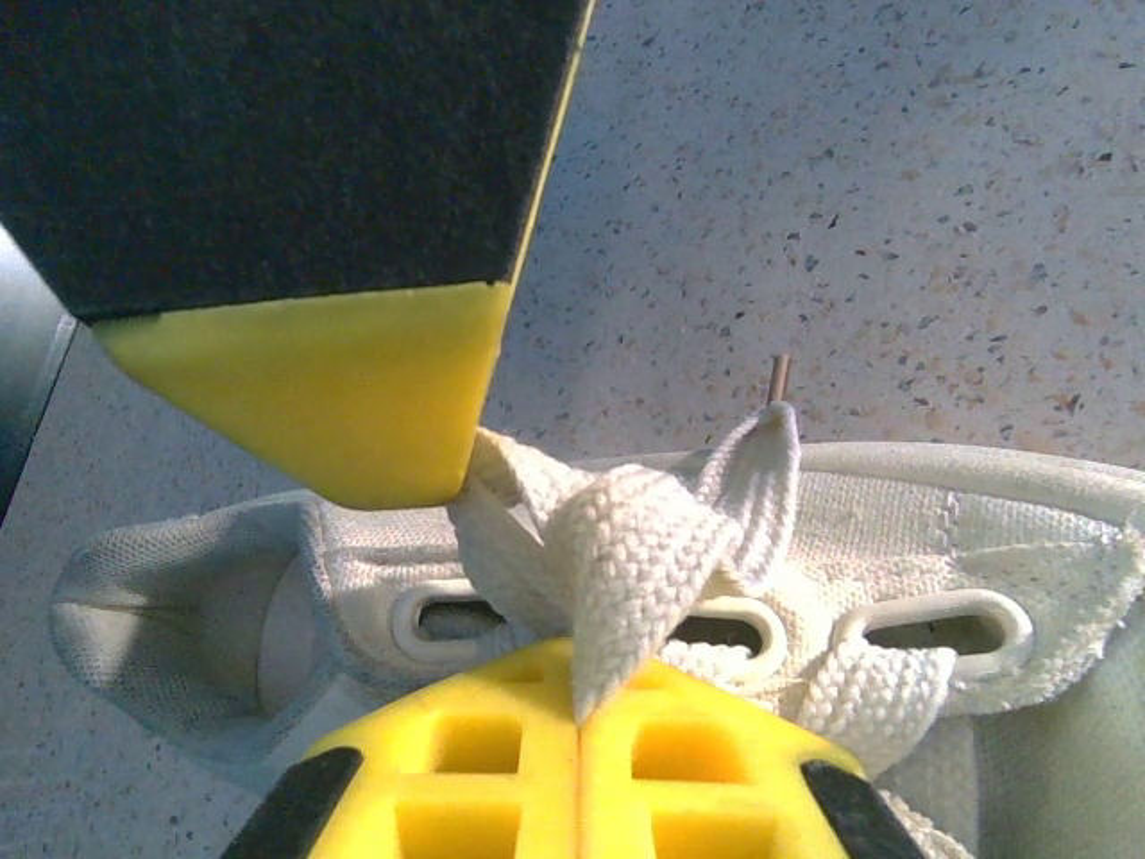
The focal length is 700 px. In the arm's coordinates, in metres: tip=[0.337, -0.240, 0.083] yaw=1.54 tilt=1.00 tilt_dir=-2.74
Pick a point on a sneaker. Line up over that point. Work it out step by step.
Sneaker: pixel (916, 600)
Spot straight below the gripper: (767, 699)
Gap right in the picture ≈ 0.039 m
Gap up in the picture ≈ 0.011 m
Picture right, in the arm's axes = (cos(yaw), sin(yaw)) = (cos(1.54), sin(1.54)) = (0.031, 1.000)
Picture up, in the arm's axes = (-sin(yaw), cos(yaw)) = (-1.000, 0.031)
Move = gap right × picture right + gap up × picture up = 0.039 × (0.031, 1.000) + 0.011 × (-1.000, 0.031) = (-0.010, 0.039) m
Goal = tip + move = (0.337, -0.240) + (-0.010, 0.039) = (0.327, -0.201) m
Distance to move = √((-0.010)² + 0.039²) = 0.040 m
Lined up before moving (within 0.02 m)? 0.040 ≥ 0.02, so no
